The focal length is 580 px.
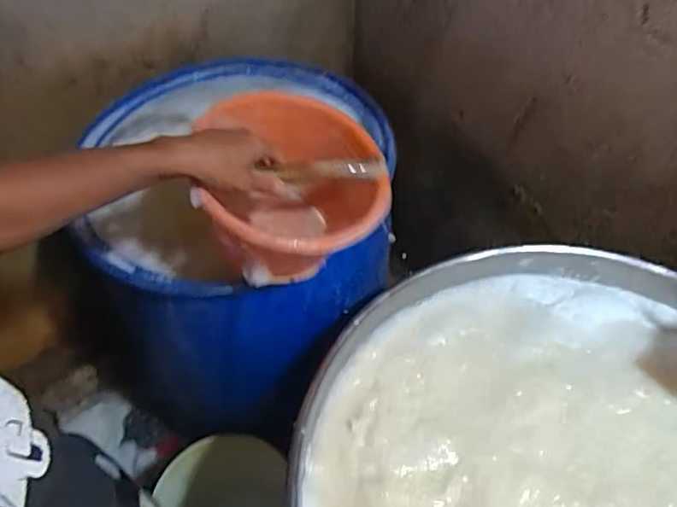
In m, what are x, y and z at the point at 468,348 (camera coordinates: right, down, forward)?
(0.212, 0.156, 0.949)

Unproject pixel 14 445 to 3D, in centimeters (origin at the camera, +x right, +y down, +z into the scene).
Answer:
(-20.7, 12.3, 37.0)

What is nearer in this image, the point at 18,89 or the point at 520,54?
the point at 18,89

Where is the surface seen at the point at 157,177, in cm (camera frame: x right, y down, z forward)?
(-19.5, -8.2, 62.5)

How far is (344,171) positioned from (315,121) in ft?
0.323

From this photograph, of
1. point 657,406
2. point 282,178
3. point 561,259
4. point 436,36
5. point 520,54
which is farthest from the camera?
point 436,36

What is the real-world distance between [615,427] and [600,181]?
18.58 inches

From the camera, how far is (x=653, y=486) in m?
0.809

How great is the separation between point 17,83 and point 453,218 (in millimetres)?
1027

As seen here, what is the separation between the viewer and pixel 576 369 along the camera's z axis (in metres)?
0.922

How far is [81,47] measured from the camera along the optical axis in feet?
3.585

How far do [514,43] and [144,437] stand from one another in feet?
4.317

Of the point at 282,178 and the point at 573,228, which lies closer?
the point at 282,178

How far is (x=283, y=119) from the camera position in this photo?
0.800m

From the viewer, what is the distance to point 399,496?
0.800m

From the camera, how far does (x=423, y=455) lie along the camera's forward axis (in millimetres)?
843

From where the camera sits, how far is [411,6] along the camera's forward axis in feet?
4.241

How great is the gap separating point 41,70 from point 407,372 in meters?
0.850

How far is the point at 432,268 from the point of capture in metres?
0.956

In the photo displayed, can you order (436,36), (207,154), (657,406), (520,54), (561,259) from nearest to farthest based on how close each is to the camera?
(207,154) → (657,406) → (561,259) → (520,54) → (436,36)

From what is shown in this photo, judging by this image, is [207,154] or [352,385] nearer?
[207,154]

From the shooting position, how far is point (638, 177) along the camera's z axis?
3.399 ft

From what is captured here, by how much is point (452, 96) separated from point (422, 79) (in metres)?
0.091
